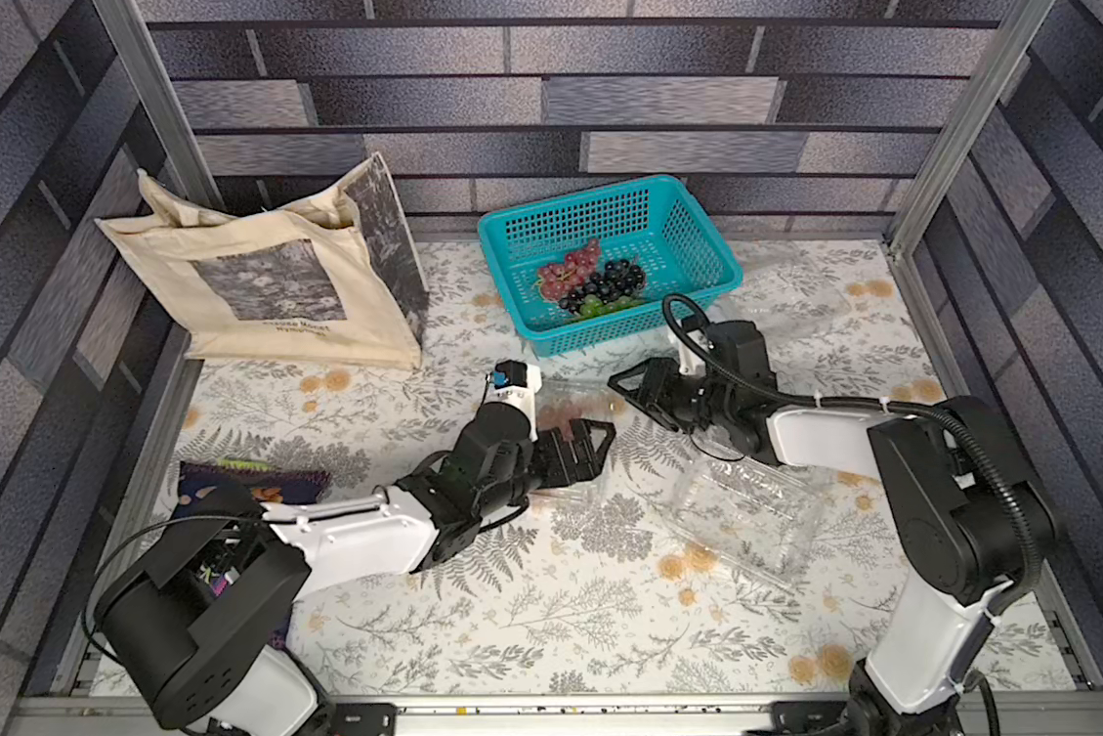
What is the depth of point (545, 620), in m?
0.838
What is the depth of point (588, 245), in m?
1.196
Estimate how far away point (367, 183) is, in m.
0.901
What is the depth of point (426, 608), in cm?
84.6
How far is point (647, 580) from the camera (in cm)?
87.1
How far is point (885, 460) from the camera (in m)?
0.539
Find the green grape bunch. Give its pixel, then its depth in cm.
(591, 307), 108.3 cm
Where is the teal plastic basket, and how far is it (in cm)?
(573, 271), 114.7 cm
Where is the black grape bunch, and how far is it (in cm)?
(616, 278), 112.8 cm
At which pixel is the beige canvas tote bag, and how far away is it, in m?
(337, 276), 0.948 m
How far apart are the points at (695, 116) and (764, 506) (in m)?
0.584
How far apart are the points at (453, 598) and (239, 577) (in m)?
0.405
